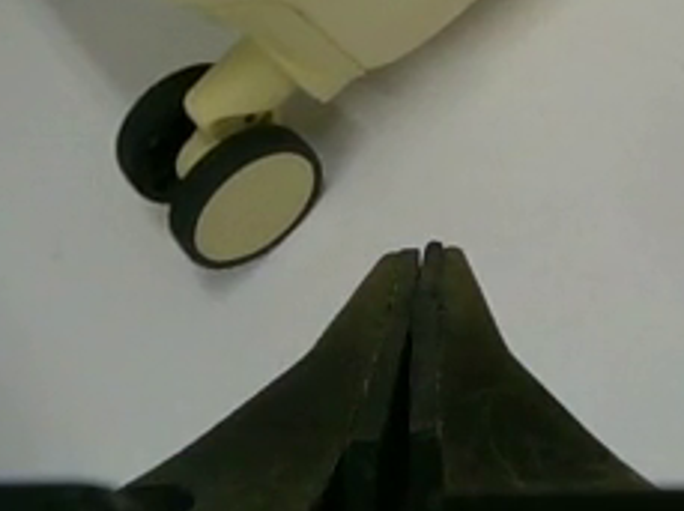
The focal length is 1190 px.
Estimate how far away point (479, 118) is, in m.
0.395
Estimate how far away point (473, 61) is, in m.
0.404
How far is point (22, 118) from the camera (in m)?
0.491
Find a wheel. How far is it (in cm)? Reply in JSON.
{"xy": [252, 186], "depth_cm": 38.0}
